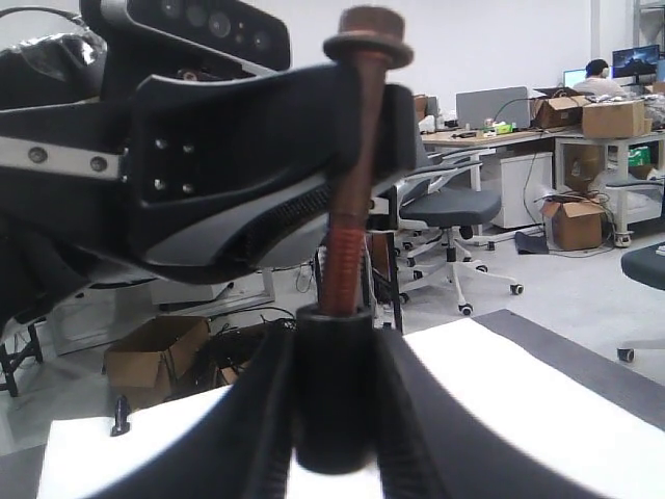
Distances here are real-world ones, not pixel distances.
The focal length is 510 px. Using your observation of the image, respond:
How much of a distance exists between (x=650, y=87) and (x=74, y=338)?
12.622ft

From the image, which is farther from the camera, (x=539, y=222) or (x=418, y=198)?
(x=539, y=222)

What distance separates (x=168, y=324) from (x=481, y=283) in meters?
1.628

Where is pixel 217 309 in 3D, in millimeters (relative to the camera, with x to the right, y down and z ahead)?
(-656, 476, 2902)

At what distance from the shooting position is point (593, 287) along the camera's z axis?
2549mm

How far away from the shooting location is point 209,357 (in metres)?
1.997

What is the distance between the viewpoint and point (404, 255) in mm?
3170

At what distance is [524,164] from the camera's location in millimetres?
3368

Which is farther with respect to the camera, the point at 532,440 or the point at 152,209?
the point at 532,440

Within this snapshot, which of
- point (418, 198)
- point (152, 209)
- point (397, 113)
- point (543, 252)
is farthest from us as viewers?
point (543, 252)

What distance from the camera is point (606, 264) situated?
110.81 inches

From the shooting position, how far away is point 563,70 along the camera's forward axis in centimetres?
488.7

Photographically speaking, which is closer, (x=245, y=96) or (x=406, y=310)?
(x=245, y=96)

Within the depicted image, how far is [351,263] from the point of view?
109 millimetres

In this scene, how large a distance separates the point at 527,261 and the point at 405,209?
938 mm

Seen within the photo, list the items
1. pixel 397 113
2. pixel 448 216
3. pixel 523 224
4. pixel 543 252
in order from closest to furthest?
pixel 397 113
pixel 448 216
pixel 543 252
pixel 523 224

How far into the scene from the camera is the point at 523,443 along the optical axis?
51.7 cm

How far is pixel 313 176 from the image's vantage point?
11.3 centimetres

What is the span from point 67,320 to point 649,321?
10.215ft

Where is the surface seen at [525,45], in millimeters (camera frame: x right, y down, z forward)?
(1781, -1669, 4746)

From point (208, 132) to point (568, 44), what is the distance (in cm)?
549.2

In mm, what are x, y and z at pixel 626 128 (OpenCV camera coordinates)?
(1632, -541, 2858)

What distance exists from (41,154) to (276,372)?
0.093 metres
